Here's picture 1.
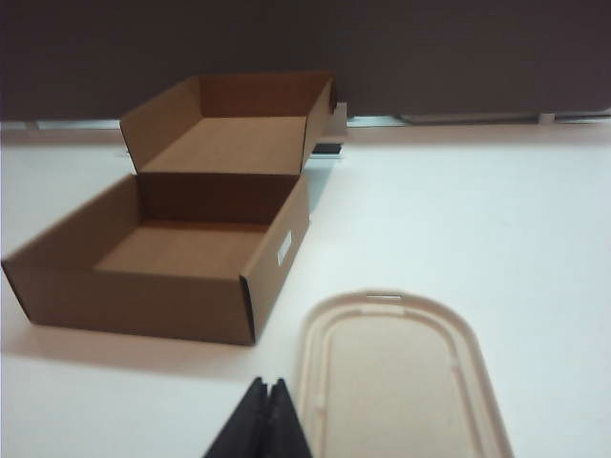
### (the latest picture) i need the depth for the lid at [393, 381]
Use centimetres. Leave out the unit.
29.1

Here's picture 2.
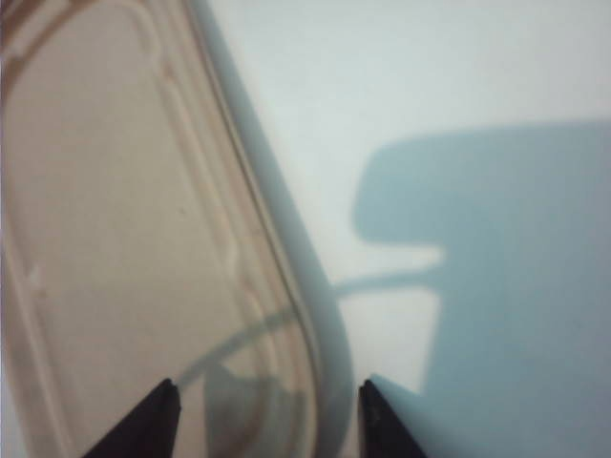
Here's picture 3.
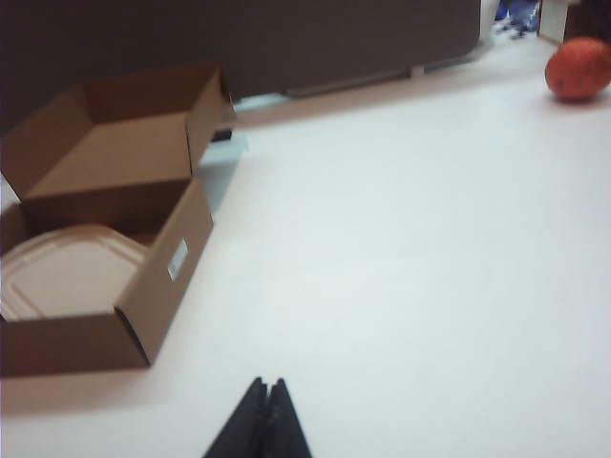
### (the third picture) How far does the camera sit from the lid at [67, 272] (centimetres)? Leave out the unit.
41.5

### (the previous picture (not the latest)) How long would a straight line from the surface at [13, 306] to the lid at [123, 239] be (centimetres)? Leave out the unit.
6.5

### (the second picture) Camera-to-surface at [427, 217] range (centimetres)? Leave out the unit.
10.2

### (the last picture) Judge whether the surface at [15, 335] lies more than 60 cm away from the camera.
no

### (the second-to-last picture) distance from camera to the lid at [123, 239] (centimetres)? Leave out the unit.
15.0

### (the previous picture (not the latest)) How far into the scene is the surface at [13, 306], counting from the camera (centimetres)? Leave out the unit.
17.3

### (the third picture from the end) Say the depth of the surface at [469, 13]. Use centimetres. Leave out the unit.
64.7

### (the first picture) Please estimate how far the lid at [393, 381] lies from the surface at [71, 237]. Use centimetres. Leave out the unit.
31.4

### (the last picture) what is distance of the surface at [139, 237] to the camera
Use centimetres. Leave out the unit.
46.9

